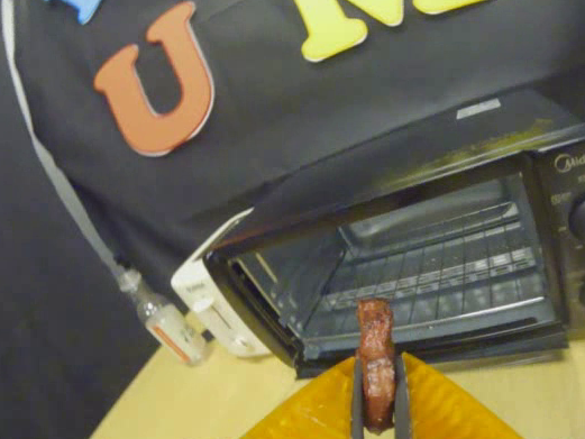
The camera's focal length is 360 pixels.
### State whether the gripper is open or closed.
Closed on a reddish-brown object

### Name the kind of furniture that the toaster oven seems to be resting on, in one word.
table

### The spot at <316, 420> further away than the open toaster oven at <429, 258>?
No

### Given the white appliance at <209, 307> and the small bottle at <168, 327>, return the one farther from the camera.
I think the small bottle.

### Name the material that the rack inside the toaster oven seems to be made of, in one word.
metal

